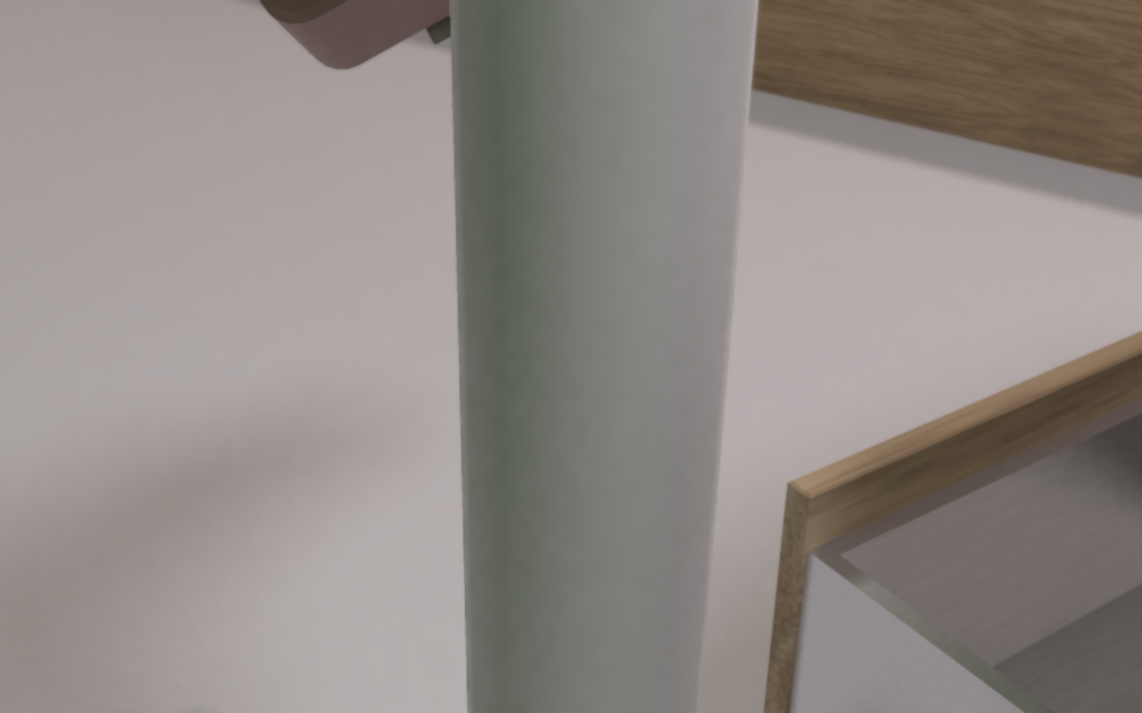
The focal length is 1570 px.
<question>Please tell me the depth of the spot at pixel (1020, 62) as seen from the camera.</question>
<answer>119.1 centimetres.</answer>
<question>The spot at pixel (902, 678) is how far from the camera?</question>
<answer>54.7 centimetres.</answer>
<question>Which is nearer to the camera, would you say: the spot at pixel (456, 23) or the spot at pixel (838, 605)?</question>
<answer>The spot at pixel (456, 23).</answer>
